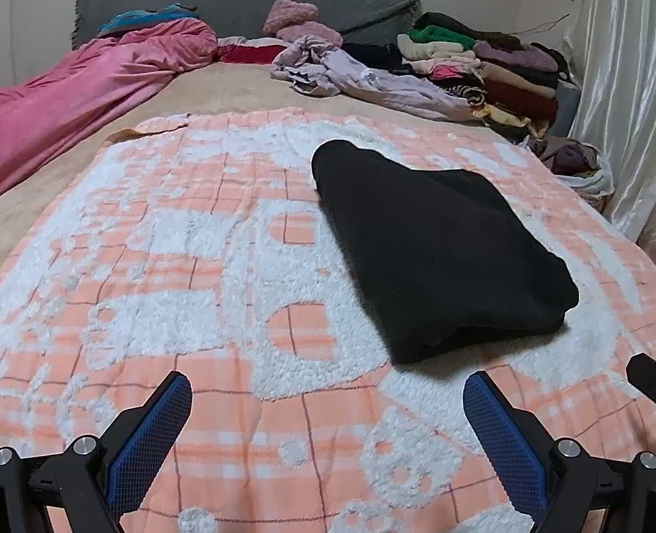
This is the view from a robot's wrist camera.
Looking at the spot at (178,136) and the spot at (570,114), the one further back is the spot at (570,114).
Measured from the camera, the spot at (465,163) is 0.565 m away.
Along the camera's viewing axis, the spot at (272,481) is 0.150 m out.
Of the spot at (548,233) and the spot at (396,462), the shallower in depth is the spot at (396,462).
Relative to the camera, the spot at (225,266) sits at a depth of 0.271 m.
